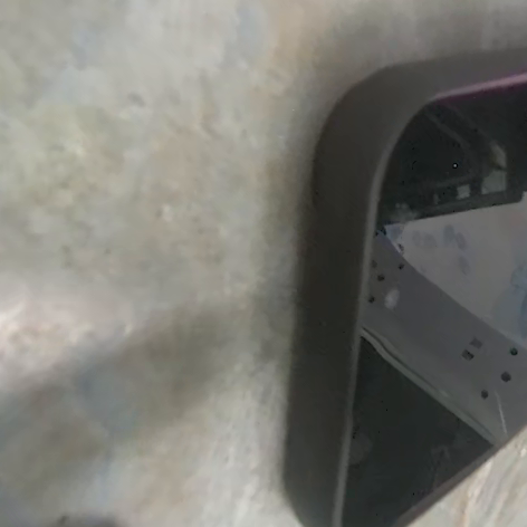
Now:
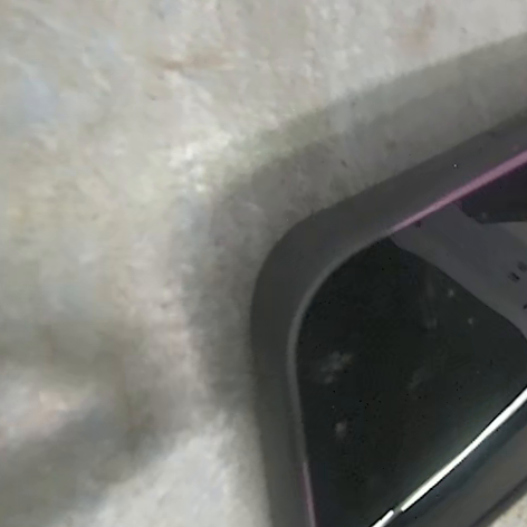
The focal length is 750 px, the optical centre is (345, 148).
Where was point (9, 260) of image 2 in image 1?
[262, 89]
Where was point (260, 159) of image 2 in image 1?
[434, 53]
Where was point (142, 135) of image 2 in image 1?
[369, 2]
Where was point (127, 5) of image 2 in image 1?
out of view
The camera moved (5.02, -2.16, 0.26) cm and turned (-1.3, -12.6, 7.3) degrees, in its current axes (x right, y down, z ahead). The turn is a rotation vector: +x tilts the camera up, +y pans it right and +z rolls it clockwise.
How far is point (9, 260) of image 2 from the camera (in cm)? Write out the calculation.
In image 1: (262, 89)
Lens distortion: small, but non-square pixels can throw off triangulation
Depth by eye ≈ 9.1 cm
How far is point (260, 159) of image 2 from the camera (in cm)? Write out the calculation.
In image 1: (434, 53)
Lens distortion: small, but non-square pixels can throw off triangulation
Depth by eye ≈ 11.1 cm
